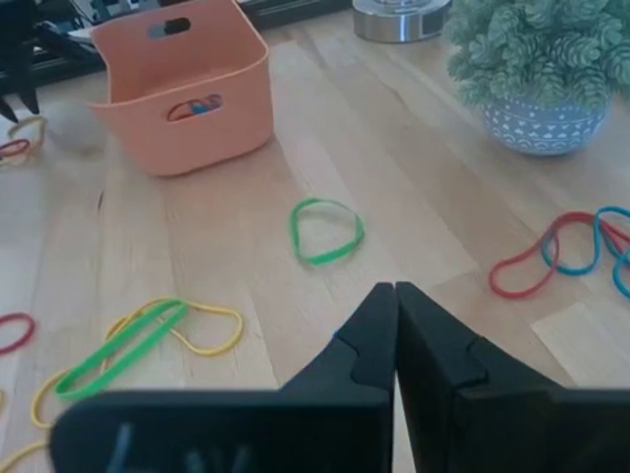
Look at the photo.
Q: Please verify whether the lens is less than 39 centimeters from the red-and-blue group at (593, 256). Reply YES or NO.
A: YES
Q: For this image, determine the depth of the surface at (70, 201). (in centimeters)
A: about 38.4 centimeters
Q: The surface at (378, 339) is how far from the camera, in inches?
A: about 2.8 inches
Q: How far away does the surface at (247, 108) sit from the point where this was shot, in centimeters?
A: about 35.1 centimeters
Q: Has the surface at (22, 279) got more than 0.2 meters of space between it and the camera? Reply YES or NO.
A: YES
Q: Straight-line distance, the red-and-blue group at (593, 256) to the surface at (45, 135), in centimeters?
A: about 52.1 centimeters
